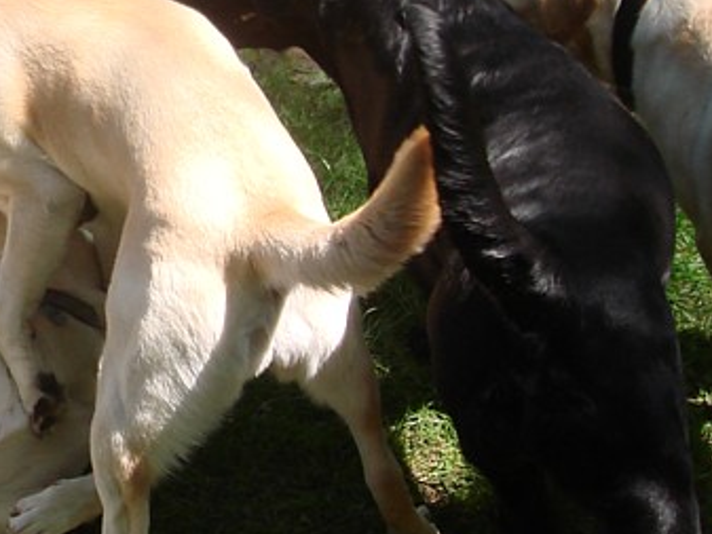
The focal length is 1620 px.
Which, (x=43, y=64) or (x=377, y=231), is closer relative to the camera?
(x=377, y=231)

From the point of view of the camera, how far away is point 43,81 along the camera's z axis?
346cm

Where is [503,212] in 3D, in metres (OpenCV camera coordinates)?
(0.25, -0.09, 2.78)

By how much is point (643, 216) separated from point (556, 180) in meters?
0.18

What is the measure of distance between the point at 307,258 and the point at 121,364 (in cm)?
43

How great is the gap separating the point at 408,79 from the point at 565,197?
718mm

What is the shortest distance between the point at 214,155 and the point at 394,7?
3.03 feet

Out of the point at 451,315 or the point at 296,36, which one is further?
the point at 296,36

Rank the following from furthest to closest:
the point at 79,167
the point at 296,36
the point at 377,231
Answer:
the point at 296,36
the point at 79,167
the point at 377,231

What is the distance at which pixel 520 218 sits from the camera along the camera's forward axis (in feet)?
10.2

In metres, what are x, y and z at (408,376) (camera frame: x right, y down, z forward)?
(0.13, 0.26, 3.94)

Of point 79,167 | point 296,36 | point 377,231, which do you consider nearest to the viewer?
point 377,231

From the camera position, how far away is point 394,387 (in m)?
3.90

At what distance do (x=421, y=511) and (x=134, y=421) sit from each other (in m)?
0.82

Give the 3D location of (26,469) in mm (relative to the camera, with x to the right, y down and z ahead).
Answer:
(-705, 434, 3461)

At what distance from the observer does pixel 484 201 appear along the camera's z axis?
272 centimetres

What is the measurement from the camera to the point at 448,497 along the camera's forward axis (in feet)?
11.8

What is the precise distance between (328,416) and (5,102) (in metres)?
1.04

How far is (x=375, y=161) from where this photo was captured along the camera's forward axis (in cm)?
380

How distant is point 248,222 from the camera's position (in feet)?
9.63

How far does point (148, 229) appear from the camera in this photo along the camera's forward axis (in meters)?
3.00

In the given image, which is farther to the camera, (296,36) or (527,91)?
(296,36)

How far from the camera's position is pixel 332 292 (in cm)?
293
